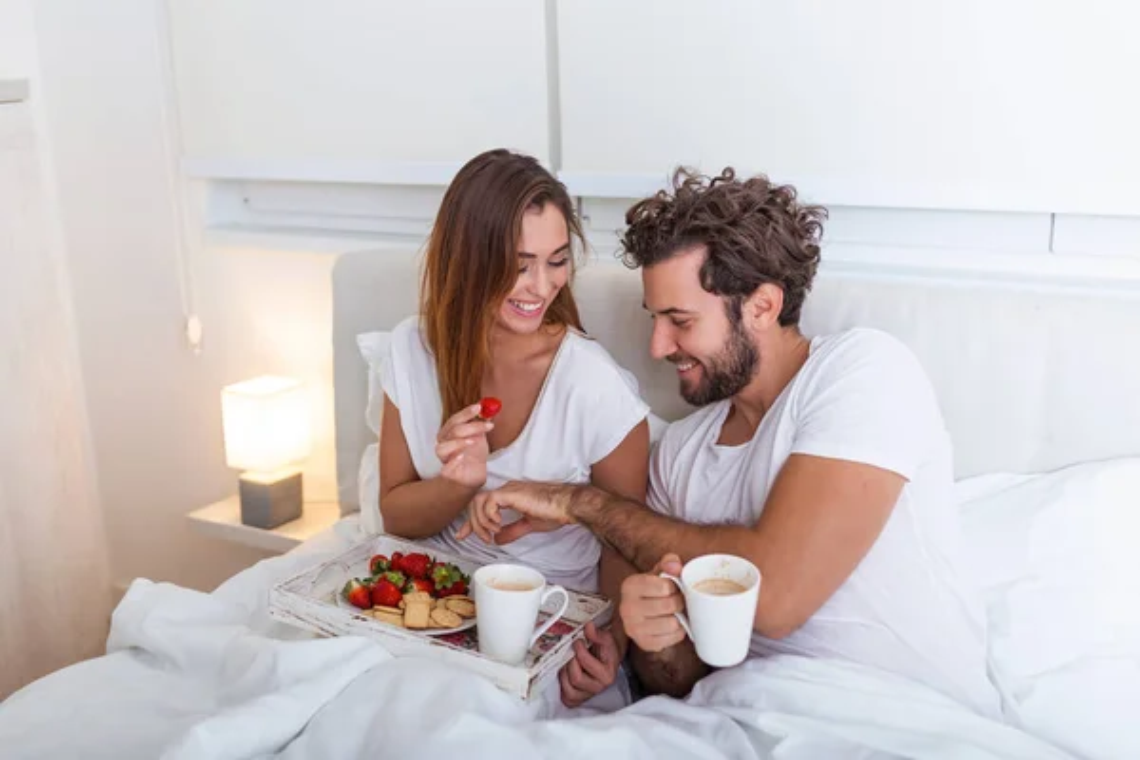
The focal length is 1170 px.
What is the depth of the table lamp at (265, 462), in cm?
255.7
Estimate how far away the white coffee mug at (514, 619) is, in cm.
149.8
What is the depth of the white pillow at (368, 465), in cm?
218.0
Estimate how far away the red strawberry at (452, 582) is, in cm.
171.9
